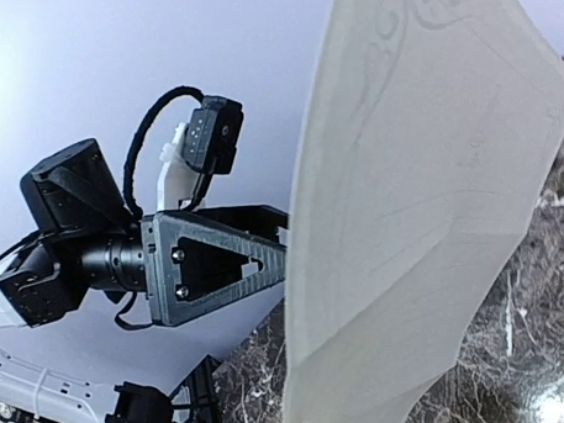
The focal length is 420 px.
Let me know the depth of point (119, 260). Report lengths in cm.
Roughly 30.3 cm.
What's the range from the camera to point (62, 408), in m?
Roughly 0.413 m.
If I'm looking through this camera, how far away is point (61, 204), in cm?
Roughly 28.9 cm.
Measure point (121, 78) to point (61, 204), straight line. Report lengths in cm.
Roughly 33.1 cm.
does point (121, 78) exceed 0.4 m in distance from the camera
Yes.
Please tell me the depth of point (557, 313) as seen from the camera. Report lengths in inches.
Roughly 11.5 in.
